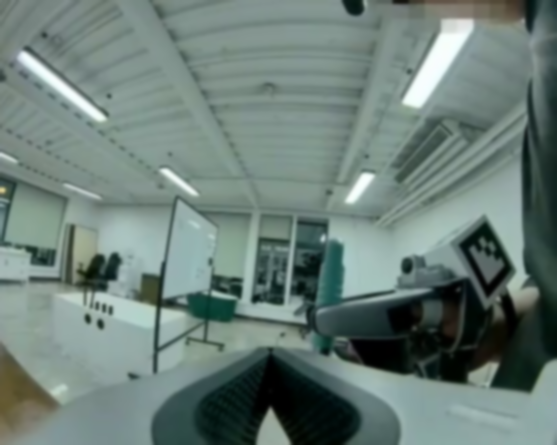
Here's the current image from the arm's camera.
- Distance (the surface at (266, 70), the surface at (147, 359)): 9.1 ft
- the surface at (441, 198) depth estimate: 9.2 ft
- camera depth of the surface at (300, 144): 9.1 ft
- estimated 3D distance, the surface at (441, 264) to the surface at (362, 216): 16.1 ft
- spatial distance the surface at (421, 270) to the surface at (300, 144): 9.3 ft
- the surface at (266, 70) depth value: 5.5 ft
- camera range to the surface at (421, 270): 0.6 ft
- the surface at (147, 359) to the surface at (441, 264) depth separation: 3.8 ft
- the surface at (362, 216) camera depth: 15.4 ft
